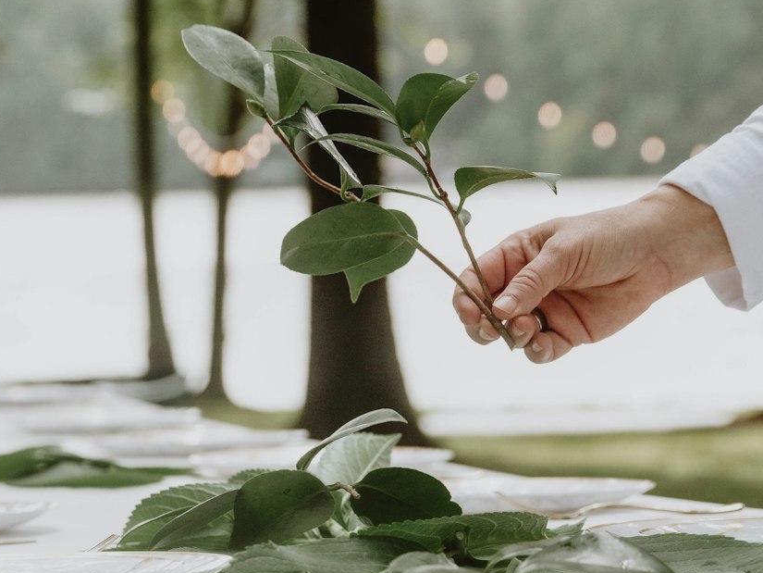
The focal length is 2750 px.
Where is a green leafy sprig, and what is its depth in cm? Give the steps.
Position in the image: (357, 217)
Opposite edges: (193, 25), (512, 344)
Size in the image = √((512 - 193)² + (344 - 25)²) = 451 px
True size ≈ 23.7 cm
Distance = focal length · true size / size in the image = 2750 · 23.7 / 451 = 144.5 cm
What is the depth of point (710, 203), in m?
1.81
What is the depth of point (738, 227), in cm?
181.3
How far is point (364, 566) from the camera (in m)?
1.44
